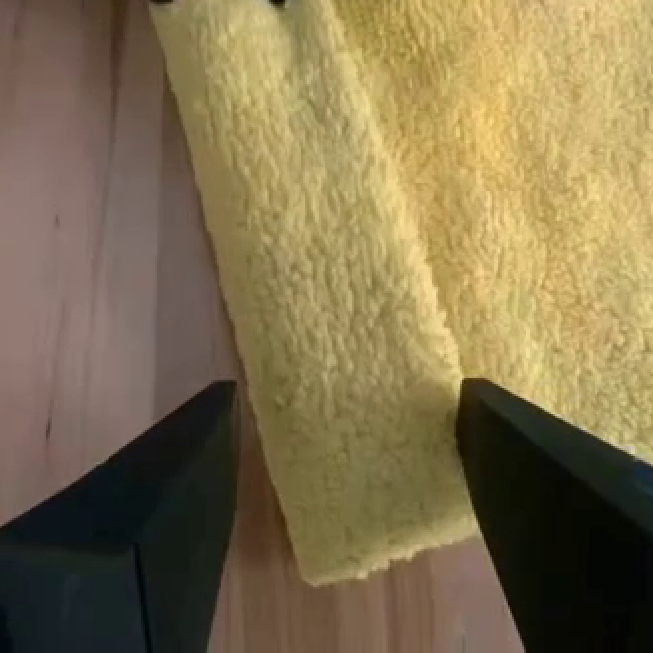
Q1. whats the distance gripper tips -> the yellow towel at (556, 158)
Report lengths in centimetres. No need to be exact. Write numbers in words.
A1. nine centimetres

